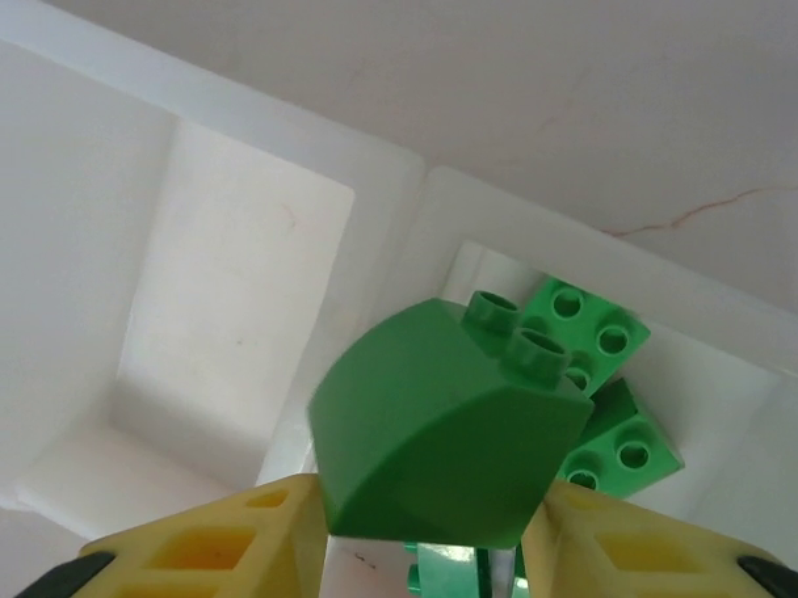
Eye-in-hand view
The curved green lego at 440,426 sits 26 millimetres from the gripper's fingertips.
